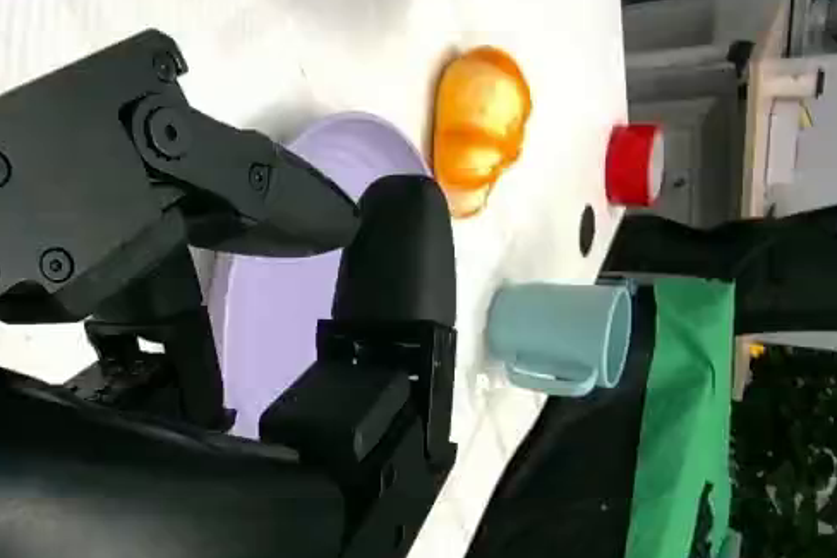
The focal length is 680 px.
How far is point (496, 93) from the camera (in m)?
0.410
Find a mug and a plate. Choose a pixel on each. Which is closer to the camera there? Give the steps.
Mug: pixel (561, 335), depth ≈ 49.8 cm
Plate: pixel (319, 273), depth ≈ 33.5 cm
Depths: 33.5 < 49.8
Closer to the camera: plate
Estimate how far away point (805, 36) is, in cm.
221.0
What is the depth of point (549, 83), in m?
0.592
